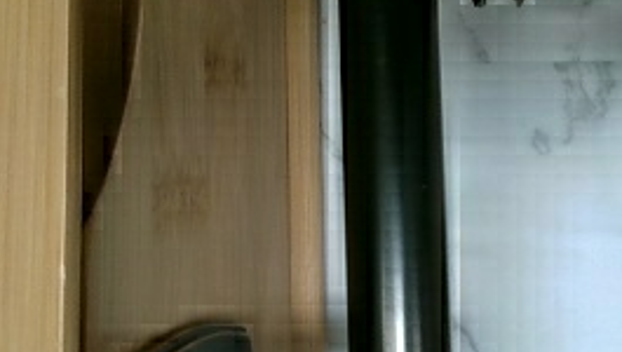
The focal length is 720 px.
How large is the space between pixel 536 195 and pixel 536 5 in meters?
0.051

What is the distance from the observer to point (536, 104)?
18.9cm

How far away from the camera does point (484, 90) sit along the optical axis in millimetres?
194

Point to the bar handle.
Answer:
(393, 181)

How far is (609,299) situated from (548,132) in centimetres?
4.6

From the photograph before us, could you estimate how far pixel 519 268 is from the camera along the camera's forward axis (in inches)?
7.60

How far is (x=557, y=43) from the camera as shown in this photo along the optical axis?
187 millimetres

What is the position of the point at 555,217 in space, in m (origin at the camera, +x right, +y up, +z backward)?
(0.064, -0.011, -0.189)

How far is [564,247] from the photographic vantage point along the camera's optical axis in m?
0.189

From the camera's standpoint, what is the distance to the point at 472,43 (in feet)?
0.644

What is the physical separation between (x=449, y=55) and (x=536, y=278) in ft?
0.213

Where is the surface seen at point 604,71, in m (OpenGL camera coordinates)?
(0.076, 0.027, -0.183)

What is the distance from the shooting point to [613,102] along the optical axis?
0.182 m

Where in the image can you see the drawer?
[205,90]

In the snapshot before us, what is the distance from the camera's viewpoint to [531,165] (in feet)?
0.622
